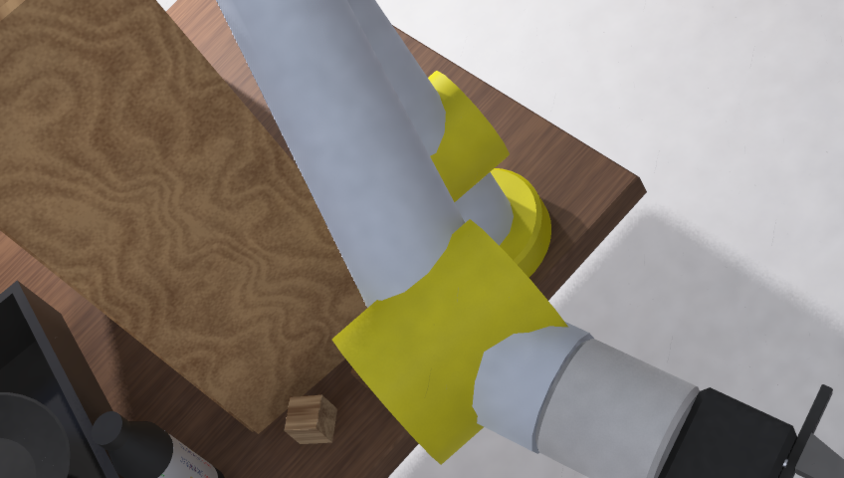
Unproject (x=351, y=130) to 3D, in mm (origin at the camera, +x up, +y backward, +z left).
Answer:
(62, -775, 40)

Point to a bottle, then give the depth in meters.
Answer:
(147, 450), 1.138 meters

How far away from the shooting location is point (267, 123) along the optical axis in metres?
1.452

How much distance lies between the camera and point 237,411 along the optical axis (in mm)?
1215

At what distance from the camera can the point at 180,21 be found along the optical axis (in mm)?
1596

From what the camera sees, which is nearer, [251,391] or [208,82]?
[208,82]

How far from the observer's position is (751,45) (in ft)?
6.731

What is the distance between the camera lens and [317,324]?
3.952 feet

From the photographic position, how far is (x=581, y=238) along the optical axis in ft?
4.004

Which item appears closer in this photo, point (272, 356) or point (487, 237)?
point (487, 237)

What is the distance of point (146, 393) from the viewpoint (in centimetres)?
132.7

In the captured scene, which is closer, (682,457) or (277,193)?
(682,457)

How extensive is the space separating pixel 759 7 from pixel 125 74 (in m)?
1.376

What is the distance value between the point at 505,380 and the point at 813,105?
1.367m

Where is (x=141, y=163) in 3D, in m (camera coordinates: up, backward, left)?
(0.055, -0.991, 0.205)

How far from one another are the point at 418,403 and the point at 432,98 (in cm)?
40.7

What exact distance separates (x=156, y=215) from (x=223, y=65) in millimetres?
531

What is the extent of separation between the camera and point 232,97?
100.0cm
